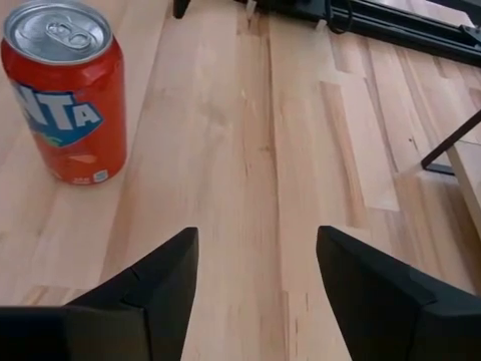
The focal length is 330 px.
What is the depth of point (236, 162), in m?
0.316
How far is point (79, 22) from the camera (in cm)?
18.4
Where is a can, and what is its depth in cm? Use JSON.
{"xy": [66, 92], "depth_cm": 17.7}
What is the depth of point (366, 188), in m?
0.341
